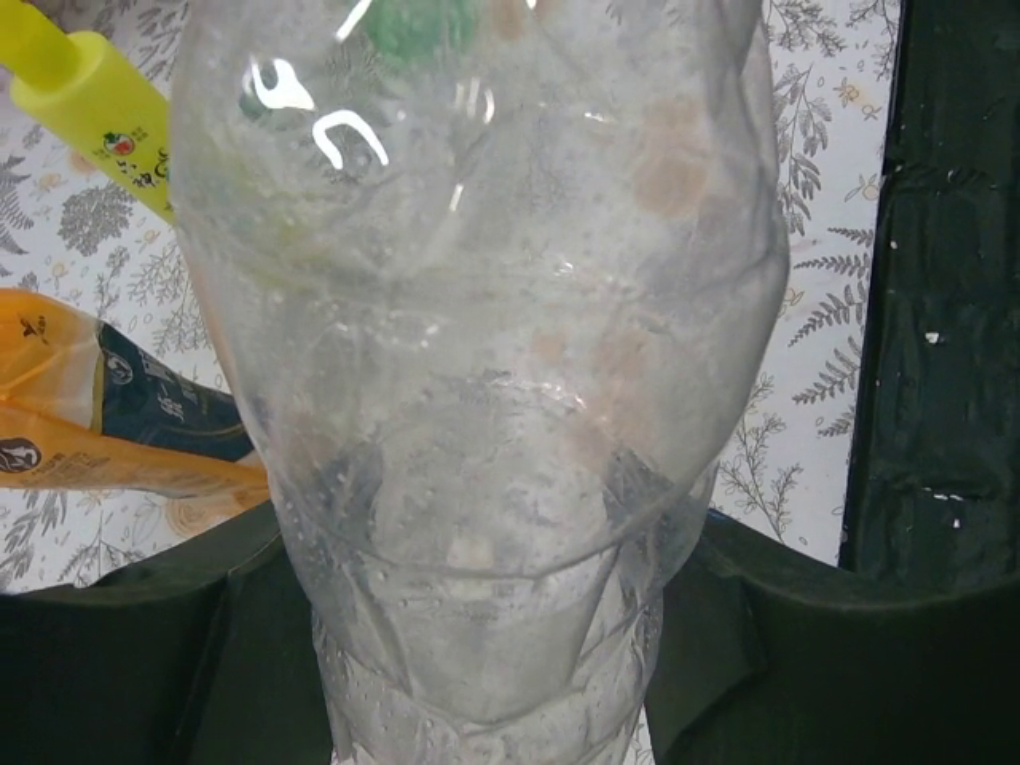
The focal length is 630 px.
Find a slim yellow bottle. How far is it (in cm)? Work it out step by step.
Location: (86, 94)
Edge pixels: (64, 139), (126, 59)
Size in the image = √((126 − 64)² + (139 − 59)²) = 101 px
Real size ≈ 4.0 cm
Distance from the camera = focal length × real size / size in the image = 630 × 4.0 / 101 = 25.0 cm
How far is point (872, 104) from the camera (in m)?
0.341
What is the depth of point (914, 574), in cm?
27.8
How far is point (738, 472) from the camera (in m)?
0.303
